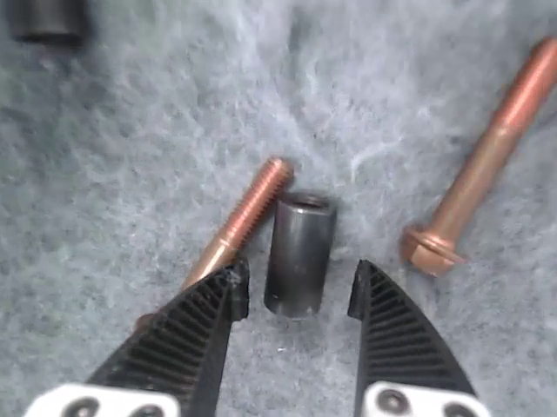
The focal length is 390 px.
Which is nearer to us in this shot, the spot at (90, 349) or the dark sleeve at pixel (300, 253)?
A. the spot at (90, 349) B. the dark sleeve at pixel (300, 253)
B
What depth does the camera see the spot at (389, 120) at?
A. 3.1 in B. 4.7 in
B
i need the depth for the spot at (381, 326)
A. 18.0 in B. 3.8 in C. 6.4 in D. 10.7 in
B
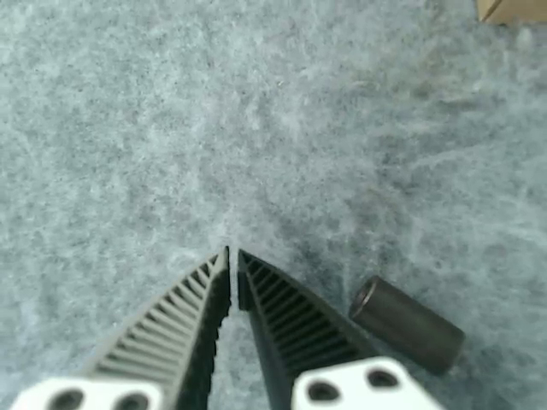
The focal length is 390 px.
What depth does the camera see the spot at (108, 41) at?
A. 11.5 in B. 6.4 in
B
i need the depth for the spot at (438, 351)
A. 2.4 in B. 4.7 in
B
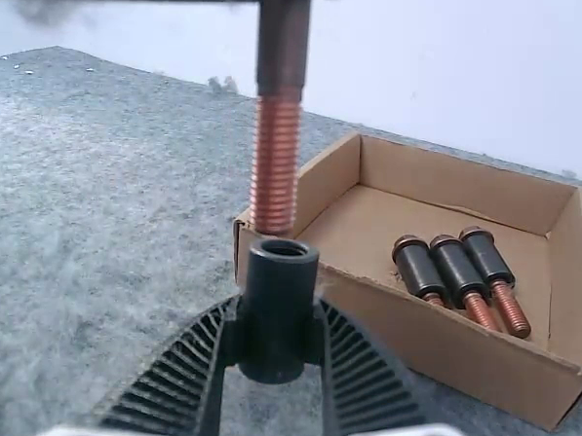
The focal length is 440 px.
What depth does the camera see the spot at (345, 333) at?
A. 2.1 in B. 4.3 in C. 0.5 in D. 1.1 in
B
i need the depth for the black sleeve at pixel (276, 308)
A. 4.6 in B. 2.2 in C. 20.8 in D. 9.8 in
A
